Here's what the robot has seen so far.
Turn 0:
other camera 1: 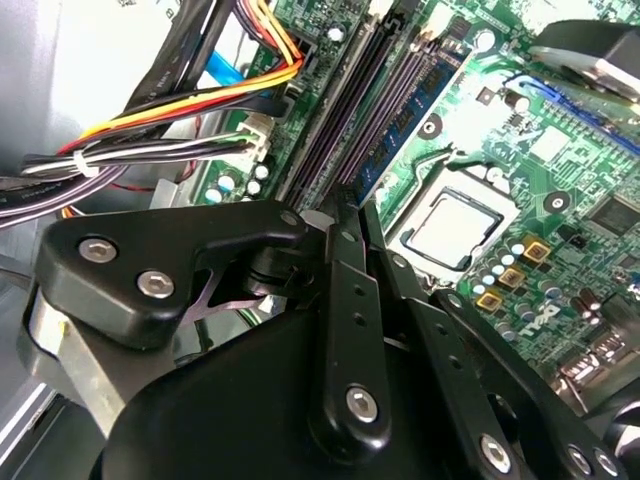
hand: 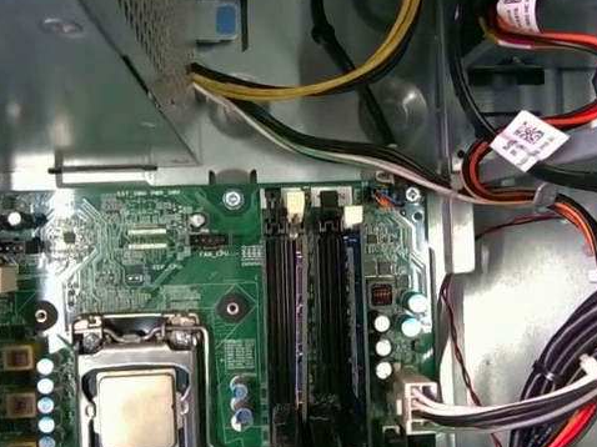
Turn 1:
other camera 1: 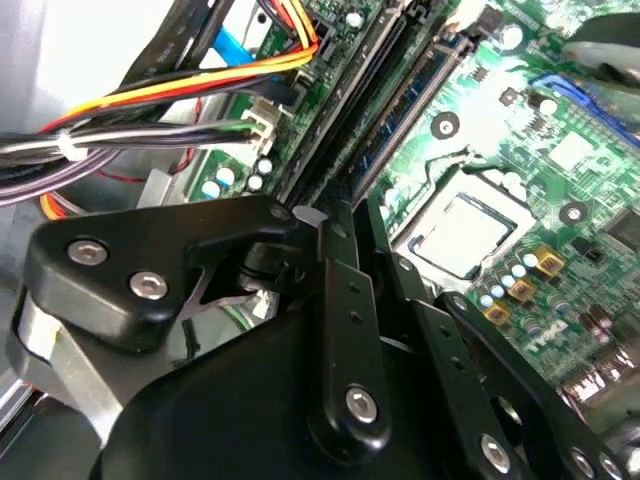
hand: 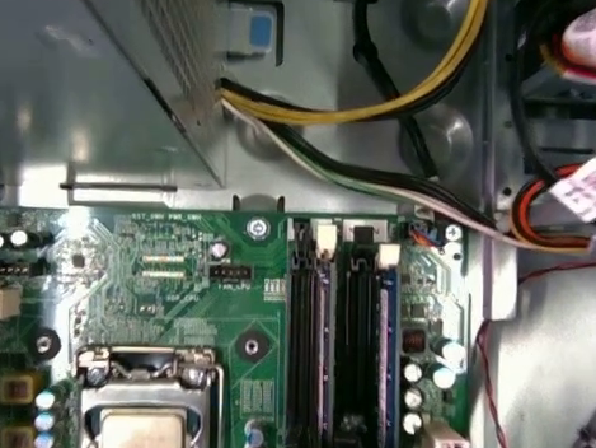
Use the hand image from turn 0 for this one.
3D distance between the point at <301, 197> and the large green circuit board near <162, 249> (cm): 5.9
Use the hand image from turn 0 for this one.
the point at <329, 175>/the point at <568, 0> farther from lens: point at <329, 175>
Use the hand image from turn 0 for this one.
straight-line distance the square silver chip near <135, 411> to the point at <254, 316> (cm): 5.8
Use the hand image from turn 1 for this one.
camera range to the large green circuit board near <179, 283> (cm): 18.3
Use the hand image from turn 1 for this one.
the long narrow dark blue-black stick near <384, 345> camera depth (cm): 16.7
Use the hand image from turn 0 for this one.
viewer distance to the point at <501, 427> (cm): 15.8
